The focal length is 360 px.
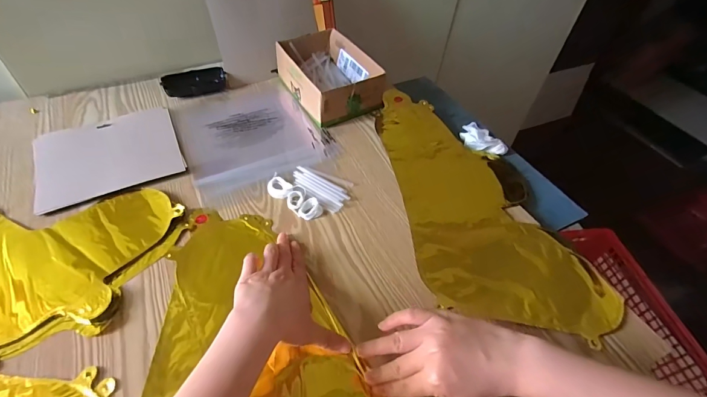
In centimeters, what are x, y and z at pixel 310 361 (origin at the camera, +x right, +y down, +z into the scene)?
(-4.4, 16.3, 36.5)

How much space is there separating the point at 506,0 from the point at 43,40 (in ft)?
5.403

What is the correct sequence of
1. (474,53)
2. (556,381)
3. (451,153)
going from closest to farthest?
1. (556,381)
2. (451,153)
3. (474,53)

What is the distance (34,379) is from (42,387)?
1.4 cm

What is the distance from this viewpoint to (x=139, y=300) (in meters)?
0.393

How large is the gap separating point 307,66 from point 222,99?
171 millimetres

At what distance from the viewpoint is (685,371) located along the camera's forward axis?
0.735 metres

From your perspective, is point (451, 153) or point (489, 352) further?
point (451, 153)

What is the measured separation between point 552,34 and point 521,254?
131.6 cm

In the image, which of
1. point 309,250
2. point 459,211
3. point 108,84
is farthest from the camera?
point 108,84

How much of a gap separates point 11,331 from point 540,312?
0.567m

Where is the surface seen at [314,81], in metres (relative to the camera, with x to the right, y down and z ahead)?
(-0.073, -0.219, 0.669)

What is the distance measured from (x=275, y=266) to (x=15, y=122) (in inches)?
21.89

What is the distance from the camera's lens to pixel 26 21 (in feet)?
1.850

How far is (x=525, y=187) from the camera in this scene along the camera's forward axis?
56.4 centimetres

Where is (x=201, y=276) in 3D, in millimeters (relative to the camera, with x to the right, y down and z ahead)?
(-177, 91, 412)

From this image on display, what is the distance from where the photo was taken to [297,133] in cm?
59.4

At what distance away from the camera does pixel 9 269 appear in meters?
0.400

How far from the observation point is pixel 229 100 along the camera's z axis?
2.142ft

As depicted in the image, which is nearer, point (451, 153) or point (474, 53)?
point (451, 153)

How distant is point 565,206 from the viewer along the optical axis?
0.576 meters

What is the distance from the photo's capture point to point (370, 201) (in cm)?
50.9

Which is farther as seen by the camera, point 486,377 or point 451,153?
point 451,153
